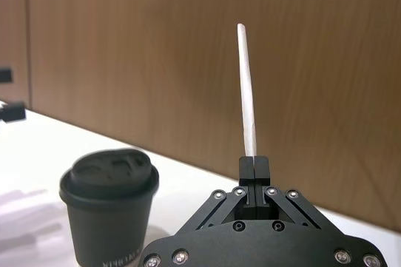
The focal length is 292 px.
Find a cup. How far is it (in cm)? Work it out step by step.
Location: (101, 223)
Edge pixels: (69, 220), (152, 198)
Size in pixels = √((152 − 69)² + (220 − 198)²) = 86 px
Physical size ≈ 7.4 cm
Depth = focal length × physical size ÷ size in pixels = 292 × 7.4 ÷ 86 = 25.1 cm
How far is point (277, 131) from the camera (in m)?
0.447
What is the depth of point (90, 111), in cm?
58.5
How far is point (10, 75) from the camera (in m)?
0.331
